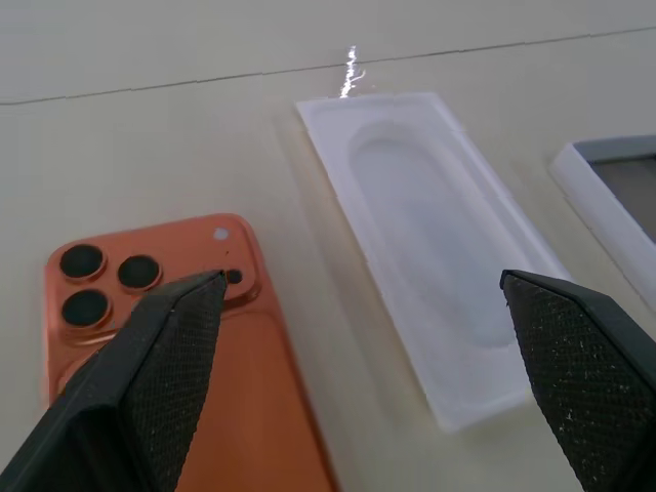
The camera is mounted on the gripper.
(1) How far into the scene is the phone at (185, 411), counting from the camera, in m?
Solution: 0.073
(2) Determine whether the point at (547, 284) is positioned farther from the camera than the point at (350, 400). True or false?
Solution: False.
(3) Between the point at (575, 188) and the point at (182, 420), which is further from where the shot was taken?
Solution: point at (575, 188)
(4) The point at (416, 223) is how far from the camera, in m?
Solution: 0.203
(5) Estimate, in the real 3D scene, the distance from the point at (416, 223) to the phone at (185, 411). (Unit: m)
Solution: 0.153
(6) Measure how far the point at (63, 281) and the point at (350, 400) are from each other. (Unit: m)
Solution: 0.111
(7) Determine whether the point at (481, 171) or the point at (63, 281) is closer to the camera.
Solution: point at (63, 281)
